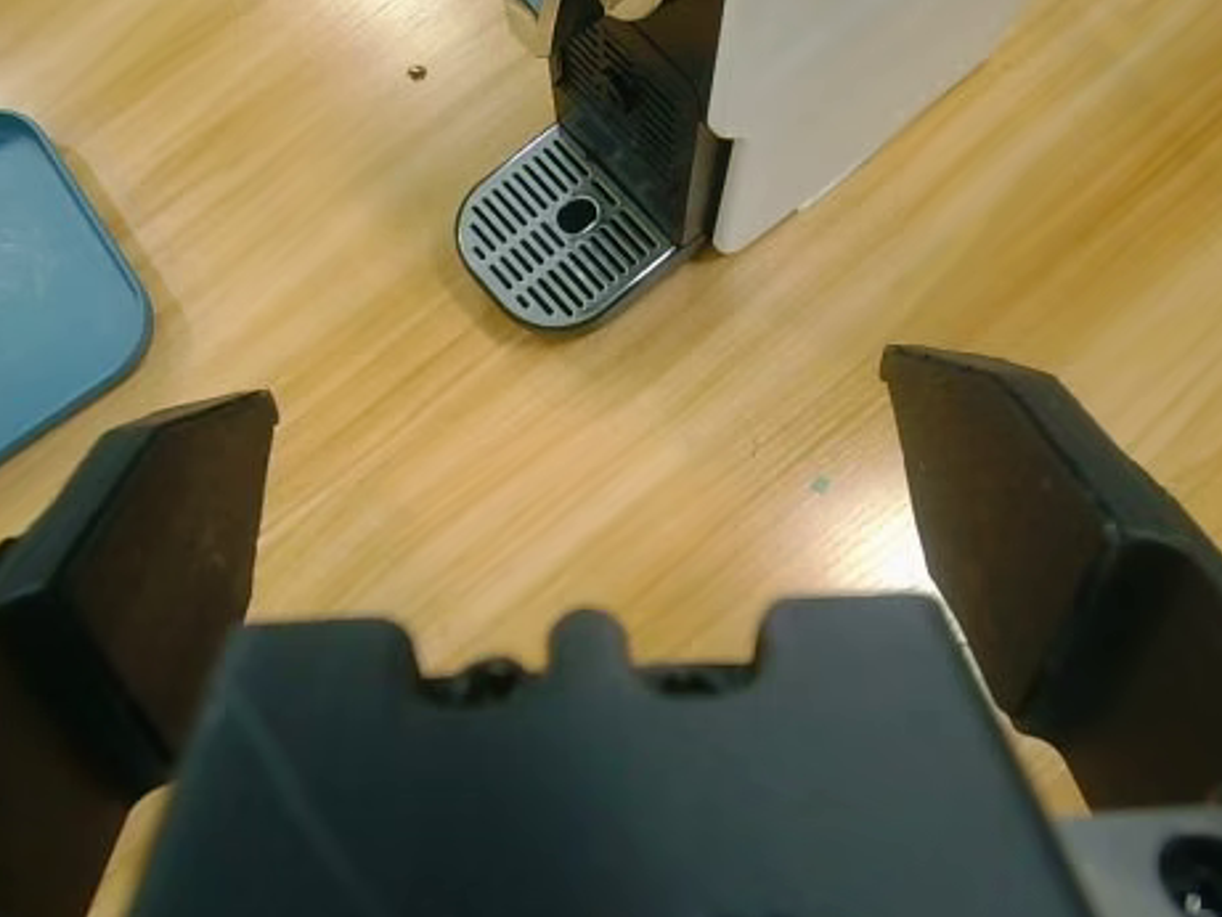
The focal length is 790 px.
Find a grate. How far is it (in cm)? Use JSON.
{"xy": [555, 239], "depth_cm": 34.7}
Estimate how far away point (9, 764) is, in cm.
7.1
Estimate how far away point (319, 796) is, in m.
0.048
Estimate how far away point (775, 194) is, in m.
0.331
